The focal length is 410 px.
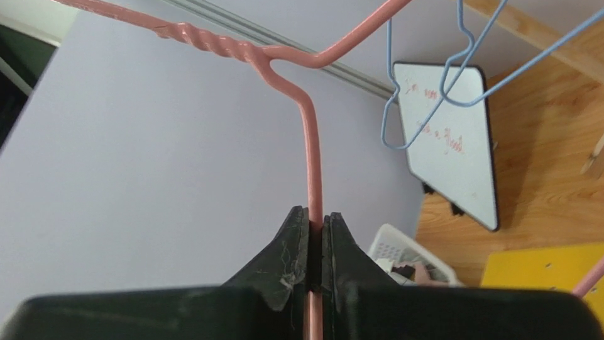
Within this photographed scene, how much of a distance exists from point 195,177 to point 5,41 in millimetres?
1797

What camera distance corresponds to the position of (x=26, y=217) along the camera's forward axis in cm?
86.8

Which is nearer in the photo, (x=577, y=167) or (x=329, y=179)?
(x=577, y=167)

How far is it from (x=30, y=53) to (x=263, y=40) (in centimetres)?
174.0

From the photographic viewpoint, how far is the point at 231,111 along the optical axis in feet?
3.339

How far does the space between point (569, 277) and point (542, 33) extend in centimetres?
30.7

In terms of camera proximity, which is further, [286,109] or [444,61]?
[286,109]

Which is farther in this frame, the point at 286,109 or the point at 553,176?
the point at 286,109

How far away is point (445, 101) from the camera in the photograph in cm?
77.1

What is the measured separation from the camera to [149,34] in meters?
0.990

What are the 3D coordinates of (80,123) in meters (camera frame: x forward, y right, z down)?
(0.922, -0.492, -0.105)

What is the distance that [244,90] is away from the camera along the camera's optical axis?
103.5 centimetres

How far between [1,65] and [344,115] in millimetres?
2362

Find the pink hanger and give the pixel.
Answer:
(307, 128)

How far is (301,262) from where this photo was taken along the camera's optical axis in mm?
92

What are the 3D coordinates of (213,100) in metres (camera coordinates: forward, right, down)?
(1.010, -0.217, -0.172)

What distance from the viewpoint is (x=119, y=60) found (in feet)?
3.161

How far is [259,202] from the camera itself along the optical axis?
1.003 m
